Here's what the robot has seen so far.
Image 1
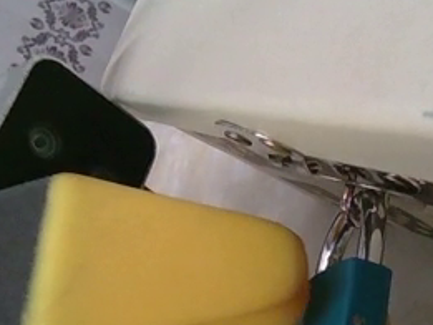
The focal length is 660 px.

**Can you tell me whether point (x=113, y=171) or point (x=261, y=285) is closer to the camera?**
Point (x=261, y=285) sits closer.

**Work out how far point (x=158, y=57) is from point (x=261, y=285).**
Straight line: 7.3 centimeters.

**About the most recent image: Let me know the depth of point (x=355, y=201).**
Around 10.3 centimeters.

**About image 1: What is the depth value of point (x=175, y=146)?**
About 43.6 centimeters from the camera.

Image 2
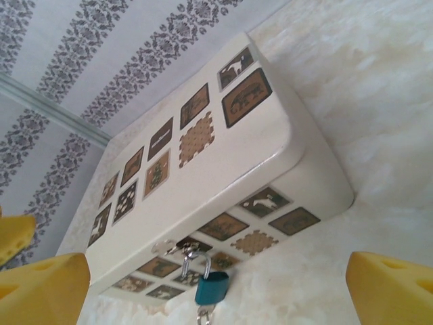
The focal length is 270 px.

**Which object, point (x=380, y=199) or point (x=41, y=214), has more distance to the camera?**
point (x=41, y=214)

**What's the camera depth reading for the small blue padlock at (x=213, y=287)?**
It's roughly 21.0 centimeters from the lens.

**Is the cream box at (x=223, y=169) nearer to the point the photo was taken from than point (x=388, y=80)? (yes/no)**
Yes

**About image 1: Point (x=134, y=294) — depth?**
8.5 centimeters or so.

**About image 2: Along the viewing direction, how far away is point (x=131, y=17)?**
About 52.7 centimeters.

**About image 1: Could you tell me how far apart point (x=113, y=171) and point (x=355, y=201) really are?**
It's about 9.7 centimeters.

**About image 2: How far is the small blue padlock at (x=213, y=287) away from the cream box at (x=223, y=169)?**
They're about 10.5 centimeters apart.

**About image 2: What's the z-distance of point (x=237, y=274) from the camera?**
Approximately 22.6 centimeters.

